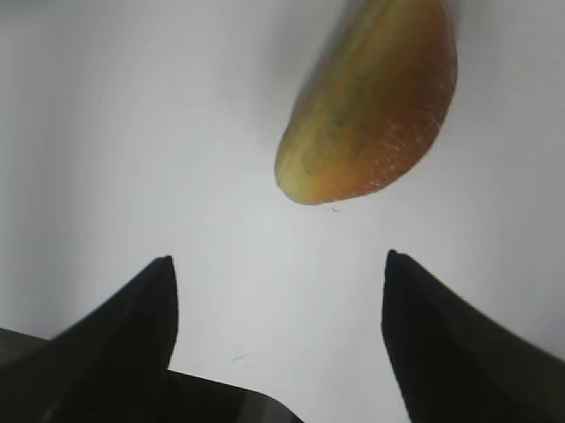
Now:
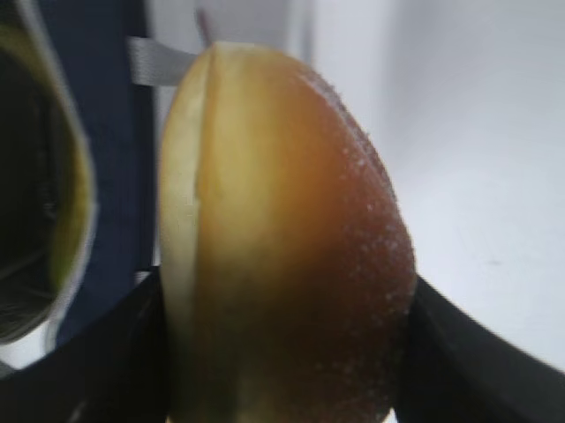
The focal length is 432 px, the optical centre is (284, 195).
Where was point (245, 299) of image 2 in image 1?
moved
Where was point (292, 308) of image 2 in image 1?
moved
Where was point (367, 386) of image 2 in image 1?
moved
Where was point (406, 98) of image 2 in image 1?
out of view
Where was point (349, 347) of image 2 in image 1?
moved
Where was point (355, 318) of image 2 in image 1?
moved
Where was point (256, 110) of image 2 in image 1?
moved
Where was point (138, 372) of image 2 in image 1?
on the gripper
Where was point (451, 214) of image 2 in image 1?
out of view
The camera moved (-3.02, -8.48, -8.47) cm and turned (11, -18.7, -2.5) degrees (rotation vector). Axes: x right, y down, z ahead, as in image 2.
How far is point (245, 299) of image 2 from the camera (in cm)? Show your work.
In image 1: it moved, so can't triangulate
Depth by eye: about 7.6 cm
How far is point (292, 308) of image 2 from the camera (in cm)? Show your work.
In image 1: it moved, so can't triangulate
Depth by eye: about 7.8 cm
